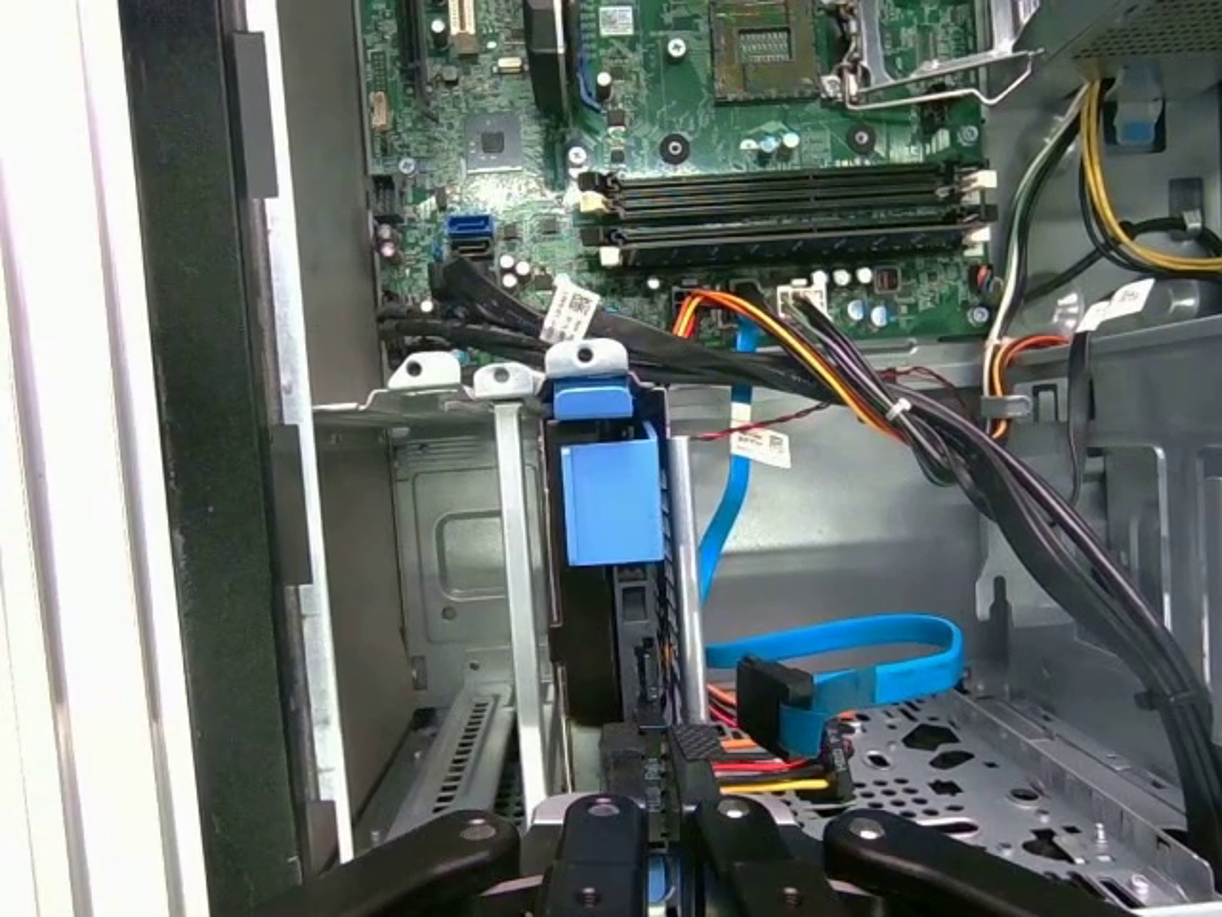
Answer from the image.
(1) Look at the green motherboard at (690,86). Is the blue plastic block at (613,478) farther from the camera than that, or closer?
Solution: closer
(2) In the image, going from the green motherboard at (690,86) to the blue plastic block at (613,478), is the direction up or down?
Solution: down
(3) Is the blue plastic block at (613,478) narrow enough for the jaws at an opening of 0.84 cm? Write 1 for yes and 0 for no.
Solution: 0
